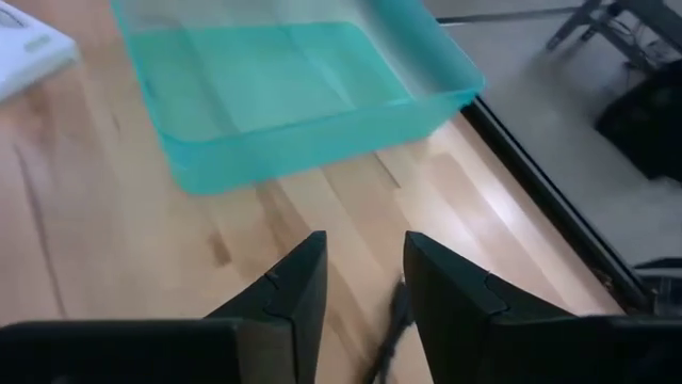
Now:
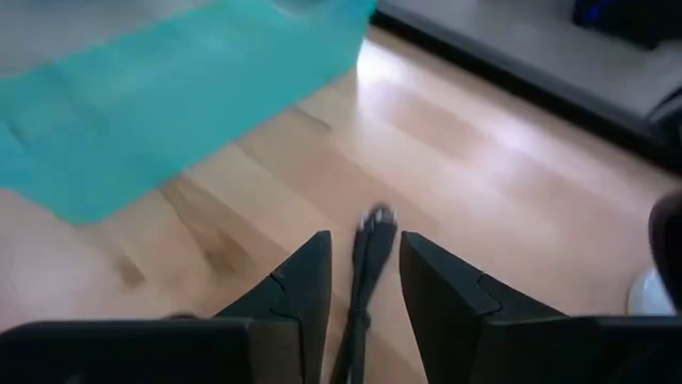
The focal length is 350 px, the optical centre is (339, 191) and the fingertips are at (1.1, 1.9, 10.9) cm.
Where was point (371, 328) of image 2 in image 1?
[394, 360]
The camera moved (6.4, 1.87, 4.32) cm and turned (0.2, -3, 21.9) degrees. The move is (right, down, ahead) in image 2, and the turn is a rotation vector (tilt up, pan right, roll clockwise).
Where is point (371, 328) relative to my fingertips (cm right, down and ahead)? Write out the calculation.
Same point in image 1: (394, 360)
Lens distortion: small
With the camera's turn undone = (394, 360) rotated by (-0.2, 3, -21.9) degrees = (473, 327)
Disparity in x = 473 - 371 = 102 px
Pixels from centre = 473 - 339 = 134 px
Depth = (focal length · move right - pixels from centre · move ahead) / disparity = (350 · 6.4 - 134 · 4.32) / 102 = (2240 - 578.88) / 102 = 1661.12 / 102 = 16.3 cm
Right of the camera = (x - centre x) · depth / focal length = (371 - 339) · 16.3 / 350 = 1.5 cm
Down from the camera = (y - centre y) · depth / focal length = (328 - 191) · 16.3 / 350 = 6.4 cm
Offset = (right, down, depth) - fingertips = (1.5, 6.4, 16.3) - (1.1, 1.9, 10.9) = (0.4, 4.5, 5.4) cm
Would the fingertips close on that exact spot? no
